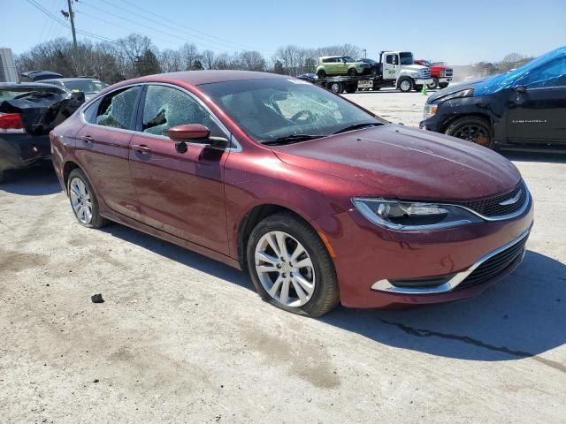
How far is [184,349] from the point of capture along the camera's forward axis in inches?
114

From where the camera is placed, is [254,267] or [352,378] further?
[254,267]

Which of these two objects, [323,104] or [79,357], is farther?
[323,104]

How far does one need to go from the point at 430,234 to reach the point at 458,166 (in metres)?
0.70

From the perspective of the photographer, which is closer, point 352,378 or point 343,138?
point 352,378

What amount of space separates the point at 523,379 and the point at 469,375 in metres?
0.27

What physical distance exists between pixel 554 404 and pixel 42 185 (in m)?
7.40

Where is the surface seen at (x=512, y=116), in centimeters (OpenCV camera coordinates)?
(349, -146, 708)

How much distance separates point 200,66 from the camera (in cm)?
6069

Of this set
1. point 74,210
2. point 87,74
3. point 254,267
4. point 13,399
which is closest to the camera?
point 13,399

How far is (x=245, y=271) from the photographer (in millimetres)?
3762

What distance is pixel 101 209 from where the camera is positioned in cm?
476

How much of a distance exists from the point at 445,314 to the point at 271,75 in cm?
263

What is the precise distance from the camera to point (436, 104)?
7.62 m

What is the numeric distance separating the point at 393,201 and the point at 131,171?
244 cm

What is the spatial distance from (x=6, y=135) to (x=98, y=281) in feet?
13.9

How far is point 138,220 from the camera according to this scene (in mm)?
4246

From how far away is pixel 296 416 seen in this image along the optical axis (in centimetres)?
229

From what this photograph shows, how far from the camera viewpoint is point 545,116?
687cm

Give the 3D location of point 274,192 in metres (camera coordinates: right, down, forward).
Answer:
(-0.05, -0.13, 2.97)

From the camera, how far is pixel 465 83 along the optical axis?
8164mm

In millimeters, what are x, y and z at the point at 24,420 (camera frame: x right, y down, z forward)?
(-1307, 1053, 2355)

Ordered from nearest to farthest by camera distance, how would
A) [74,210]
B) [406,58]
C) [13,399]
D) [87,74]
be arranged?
[13,399] < [74,210] < [406,58] < [87,74]
